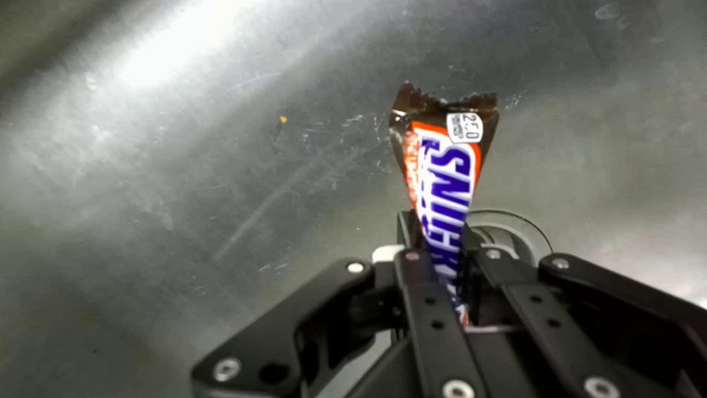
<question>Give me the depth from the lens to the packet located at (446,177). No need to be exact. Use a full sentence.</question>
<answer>The packet located at (446,177) lies at roughly 135 millimeters from the camera.</answer>
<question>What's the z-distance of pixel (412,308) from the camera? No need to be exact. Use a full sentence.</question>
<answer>Pixel (412,308) has a depth from the camera of 93 millimeters.</answer>
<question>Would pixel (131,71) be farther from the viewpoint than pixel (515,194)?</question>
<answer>no</answer>
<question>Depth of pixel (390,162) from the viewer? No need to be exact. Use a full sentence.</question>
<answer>The scene depth at pixel (390,162) is 234 millimeters.</answer>
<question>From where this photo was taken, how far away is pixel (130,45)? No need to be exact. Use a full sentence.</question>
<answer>Pixel (130,45) sits 197 millimeters from the camera.</answer>
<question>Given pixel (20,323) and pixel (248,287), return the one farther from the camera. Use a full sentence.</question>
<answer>Between pixel (20,323) and pixel (248,287), the object deeper in the scene is pixel (248,287).</answer>
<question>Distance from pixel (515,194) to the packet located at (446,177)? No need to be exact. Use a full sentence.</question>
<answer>The packet located at (446,177) and pixel (515,194) sit about 136 millimeters from each other.</answer>
